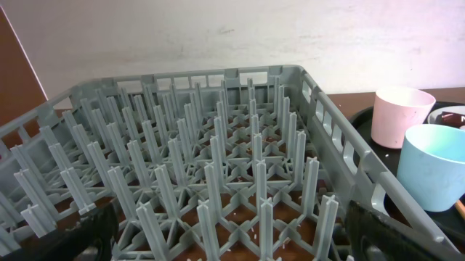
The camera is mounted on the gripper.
camera to the light-blue cup located at (431, 163) distance pls
(Unit: inches) Leave out the unit.
9.5
What is the longest dimension of the pink cup located at (417, 101)? (Unit: inches) Leave out the unit.
3.9
How far does the pink cup located at (417, 101) lie from the point of view of this shot? (Unit: inches) Leave out the unit.
14.4
